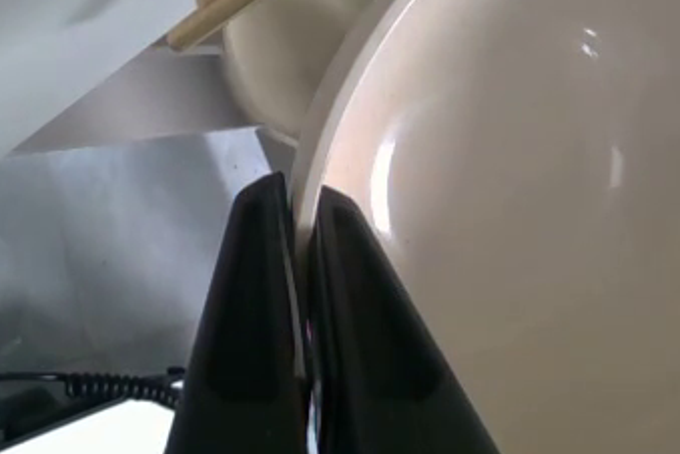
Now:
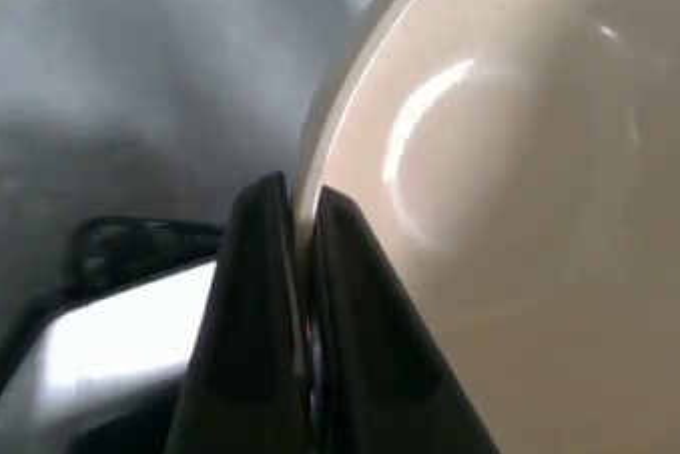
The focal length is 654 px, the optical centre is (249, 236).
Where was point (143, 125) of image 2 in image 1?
[36, 293]
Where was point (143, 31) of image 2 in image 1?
[35, 209]
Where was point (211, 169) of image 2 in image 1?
[101, 331]
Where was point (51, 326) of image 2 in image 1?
out of view
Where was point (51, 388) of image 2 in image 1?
out of view
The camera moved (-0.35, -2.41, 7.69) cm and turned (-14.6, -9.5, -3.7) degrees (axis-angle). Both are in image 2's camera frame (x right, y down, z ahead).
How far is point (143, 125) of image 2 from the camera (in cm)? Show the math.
Match in image 1: (36, 293)
Lens distortion: small
Without the rotation = (36, 293) rotated by (14.6, 9.5, 3.7) degrees = (152, 116)
Disparity in x = 152 − 143 = 9 px, too small to triangulate
Depth by eye ≈ 72.1 cm
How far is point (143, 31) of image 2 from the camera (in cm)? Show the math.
Match in image 1: (35, 209)
Lens distortion: small
Without the rotation = (35, 209) rotated by (14.6, 9.5, 3.7) degrees = (151, 30)
Disparity in x = 151 − 143 = 8 px, too small to triangulate
Depth by eye ≈ 70.0 cm
